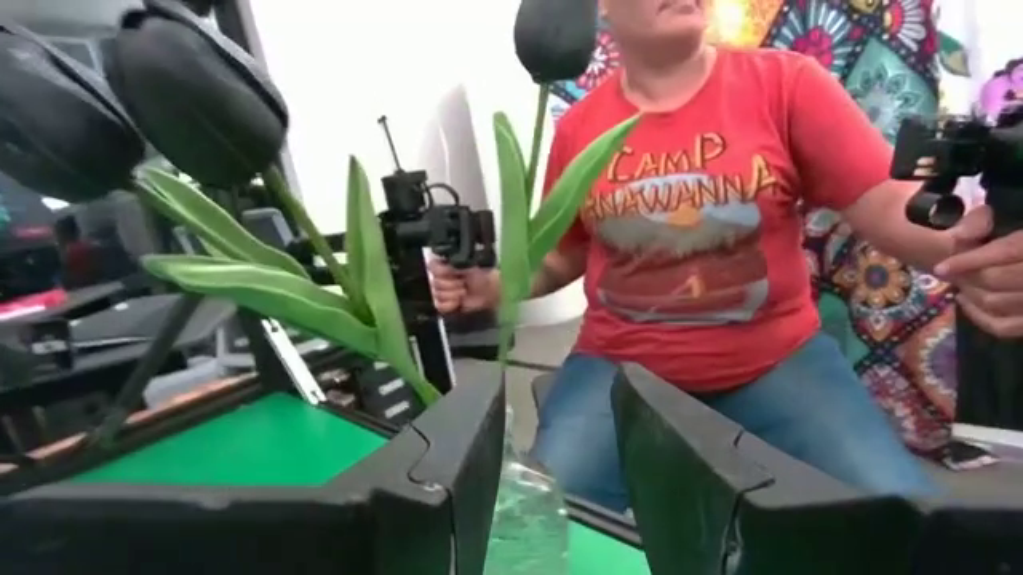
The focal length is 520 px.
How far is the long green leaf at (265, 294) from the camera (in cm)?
17.0
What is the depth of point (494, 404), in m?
0.084
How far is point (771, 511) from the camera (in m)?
0.054
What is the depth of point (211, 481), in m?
0.544
